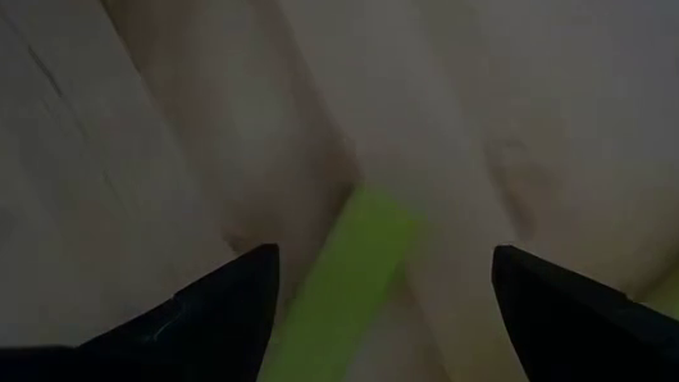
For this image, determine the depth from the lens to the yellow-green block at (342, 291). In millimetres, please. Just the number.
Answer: 140
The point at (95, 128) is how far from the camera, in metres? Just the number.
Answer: 0.140
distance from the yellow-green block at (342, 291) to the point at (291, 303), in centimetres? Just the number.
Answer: 1.9
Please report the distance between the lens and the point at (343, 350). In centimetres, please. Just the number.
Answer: 14.2
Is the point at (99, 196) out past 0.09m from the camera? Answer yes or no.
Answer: yes
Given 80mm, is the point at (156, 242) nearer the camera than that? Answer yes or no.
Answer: no
